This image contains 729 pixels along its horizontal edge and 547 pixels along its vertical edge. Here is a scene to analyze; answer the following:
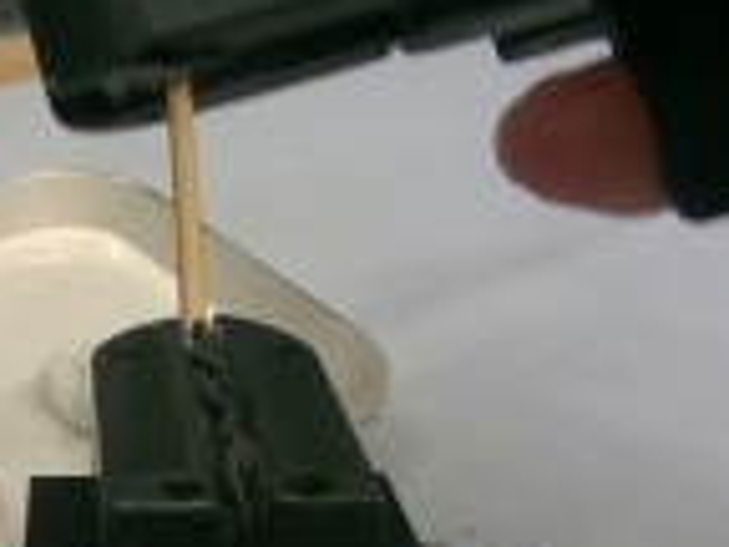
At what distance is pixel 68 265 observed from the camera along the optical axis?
336 millimetres

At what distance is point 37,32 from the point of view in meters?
0.113

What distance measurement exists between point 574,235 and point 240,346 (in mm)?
330

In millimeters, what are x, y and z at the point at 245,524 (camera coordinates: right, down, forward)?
(-8, 18, 78)

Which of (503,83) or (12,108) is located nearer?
(12,108)

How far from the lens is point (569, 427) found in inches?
12.45

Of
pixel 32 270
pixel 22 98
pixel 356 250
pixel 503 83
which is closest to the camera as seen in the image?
pixel 32 270

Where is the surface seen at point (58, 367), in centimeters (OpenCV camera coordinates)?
(-7.9, 2.4, 27.9)

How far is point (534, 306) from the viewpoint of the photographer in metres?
0.369

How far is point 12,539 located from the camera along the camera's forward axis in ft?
0.769

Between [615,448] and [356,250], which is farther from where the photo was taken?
[356,250]

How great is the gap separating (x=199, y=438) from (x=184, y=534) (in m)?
0.010

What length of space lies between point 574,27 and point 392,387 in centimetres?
17.5

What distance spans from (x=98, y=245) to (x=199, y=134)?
10.2 cm

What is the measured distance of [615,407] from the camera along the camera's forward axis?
1.082 ft

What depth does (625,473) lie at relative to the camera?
30.4 centimetres

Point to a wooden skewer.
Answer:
(184, 205)

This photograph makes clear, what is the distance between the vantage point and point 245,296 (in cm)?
32.5
